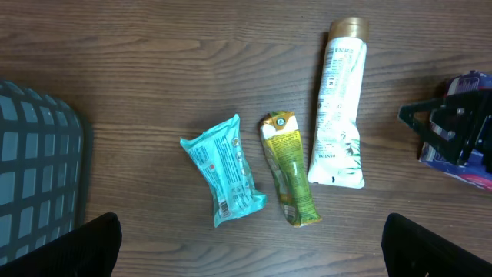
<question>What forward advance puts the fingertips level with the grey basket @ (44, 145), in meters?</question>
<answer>0.146 m</answer>
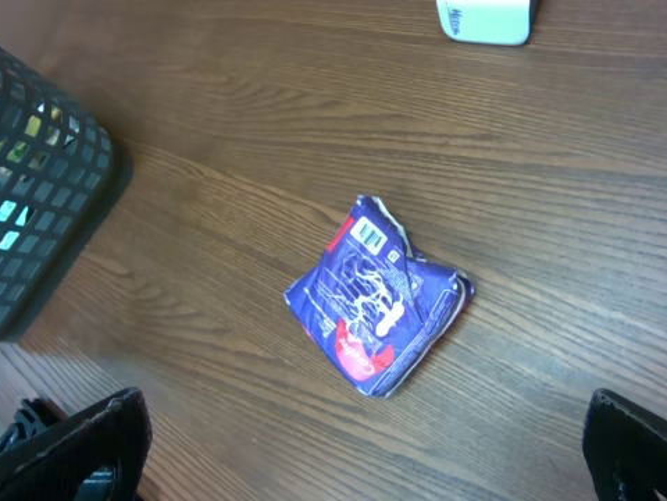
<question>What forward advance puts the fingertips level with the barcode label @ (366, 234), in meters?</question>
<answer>0.284 m</answer>
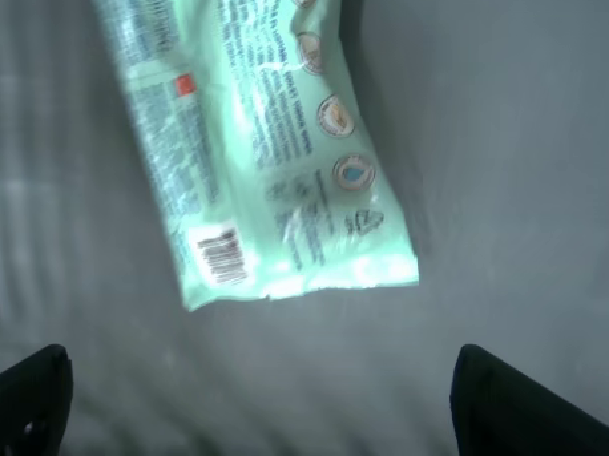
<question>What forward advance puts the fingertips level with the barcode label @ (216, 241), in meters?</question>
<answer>0.055 m</answer>
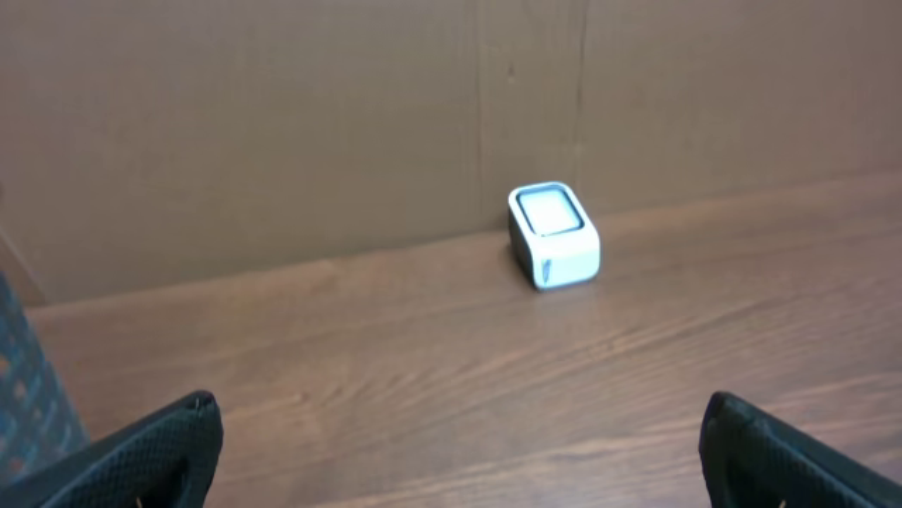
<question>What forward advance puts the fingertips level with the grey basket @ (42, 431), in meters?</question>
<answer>0.132 m</answer>
